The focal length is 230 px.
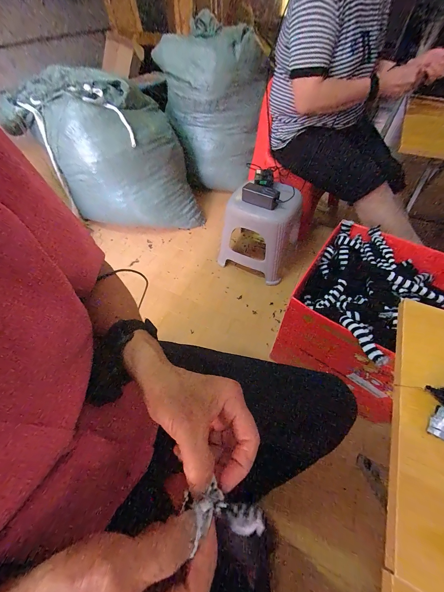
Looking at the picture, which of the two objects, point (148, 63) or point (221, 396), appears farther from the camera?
point (148, 63)

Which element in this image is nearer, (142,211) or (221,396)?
(221,396)

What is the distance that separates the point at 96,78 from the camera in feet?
3.492

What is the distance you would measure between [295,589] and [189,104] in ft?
6.126

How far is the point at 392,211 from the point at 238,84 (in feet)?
3.146

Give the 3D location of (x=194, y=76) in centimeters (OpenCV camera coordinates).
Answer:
(-13.7, -110.9, 116.0)

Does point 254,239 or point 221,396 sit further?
point 254,239

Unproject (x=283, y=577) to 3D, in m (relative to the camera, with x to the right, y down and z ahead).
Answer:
(0.138, 0.630, 0.513)

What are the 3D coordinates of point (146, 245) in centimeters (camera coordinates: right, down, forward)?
(-40.5, -26.9, 122.4)

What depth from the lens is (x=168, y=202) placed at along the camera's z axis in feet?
3.900

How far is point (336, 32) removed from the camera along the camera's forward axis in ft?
2.662

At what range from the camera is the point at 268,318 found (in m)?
0.921

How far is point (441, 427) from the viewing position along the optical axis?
9.00 inches

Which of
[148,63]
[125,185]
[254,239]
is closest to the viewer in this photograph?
[125,185]

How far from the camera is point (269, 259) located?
0.937 meters

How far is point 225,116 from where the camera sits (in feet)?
4.099

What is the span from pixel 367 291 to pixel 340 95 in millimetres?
655

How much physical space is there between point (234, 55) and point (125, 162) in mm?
831

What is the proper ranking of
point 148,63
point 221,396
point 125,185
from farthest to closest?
point 148,63 > point 125,185 > point 221,396

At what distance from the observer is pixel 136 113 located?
1.044 metres

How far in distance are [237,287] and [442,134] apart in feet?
2.967

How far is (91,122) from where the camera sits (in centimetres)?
94.1

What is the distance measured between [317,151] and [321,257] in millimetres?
564
